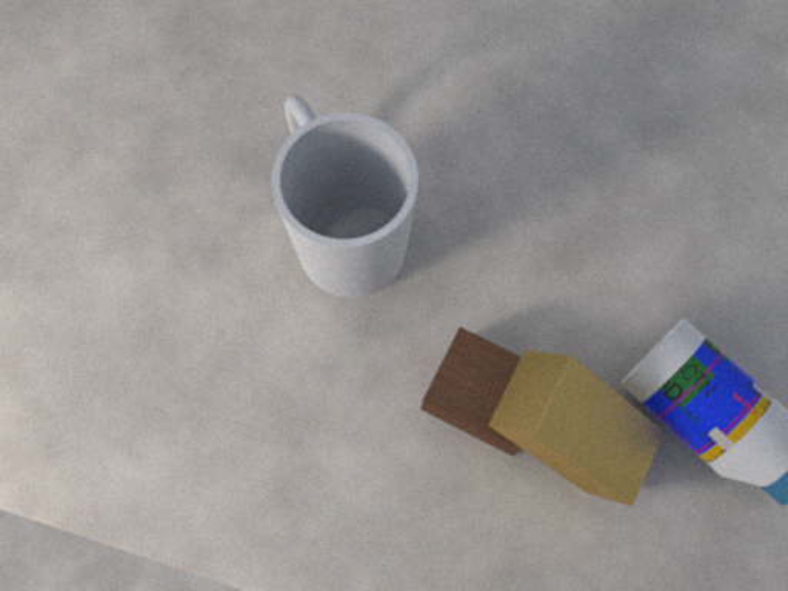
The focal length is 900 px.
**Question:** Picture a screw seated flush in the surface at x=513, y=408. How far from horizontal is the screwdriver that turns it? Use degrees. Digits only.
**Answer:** 37

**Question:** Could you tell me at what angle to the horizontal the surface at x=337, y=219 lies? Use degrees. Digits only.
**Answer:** 0

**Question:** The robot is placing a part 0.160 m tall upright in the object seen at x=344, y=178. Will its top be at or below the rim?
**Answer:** Nope

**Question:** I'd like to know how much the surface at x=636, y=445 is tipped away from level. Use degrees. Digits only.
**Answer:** 37

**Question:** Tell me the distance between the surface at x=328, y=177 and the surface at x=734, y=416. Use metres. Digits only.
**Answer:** 0.256

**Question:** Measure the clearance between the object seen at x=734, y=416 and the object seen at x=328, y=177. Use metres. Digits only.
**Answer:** 0.142

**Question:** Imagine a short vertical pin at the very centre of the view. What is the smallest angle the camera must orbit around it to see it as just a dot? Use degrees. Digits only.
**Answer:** 17

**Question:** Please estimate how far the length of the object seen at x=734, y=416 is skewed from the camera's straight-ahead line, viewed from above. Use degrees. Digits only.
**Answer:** 46

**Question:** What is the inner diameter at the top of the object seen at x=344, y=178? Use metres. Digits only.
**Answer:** 0.065

